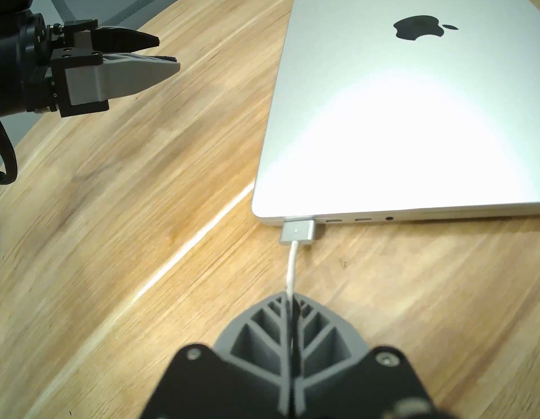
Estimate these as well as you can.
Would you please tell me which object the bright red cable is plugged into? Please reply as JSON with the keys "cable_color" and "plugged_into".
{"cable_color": "white or light grey, not bright red", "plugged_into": "the laptop"}

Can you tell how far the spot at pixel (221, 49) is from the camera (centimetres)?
That's 30.8cm.

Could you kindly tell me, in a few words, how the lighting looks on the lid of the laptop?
Bright, with a washed-out glare.

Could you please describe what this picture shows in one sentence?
A closed silver laptop with a cable plugged into its side rests on a wooden table, with one robotic gripper at the bottom of the view and another at the upper left.

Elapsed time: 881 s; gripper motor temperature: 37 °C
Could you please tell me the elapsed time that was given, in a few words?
881 s

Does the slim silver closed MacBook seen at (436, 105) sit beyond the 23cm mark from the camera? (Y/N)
N

